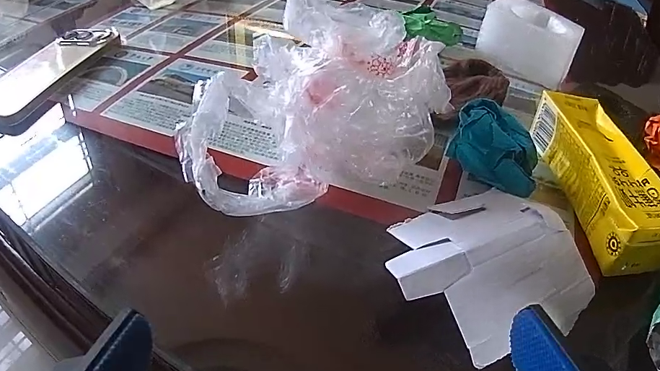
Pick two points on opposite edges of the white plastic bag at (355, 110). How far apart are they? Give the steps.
Real span ≈ 9.8 cm
Edges: (254, 63), (431, 146)
Span in pixels = sqrt((431 - 254)^2 + (146 - 63)^2) = 195 px
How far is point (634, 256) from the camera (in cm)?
18.4
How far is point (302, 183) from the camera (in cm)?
22.4
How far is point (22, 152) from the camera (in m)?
0.252
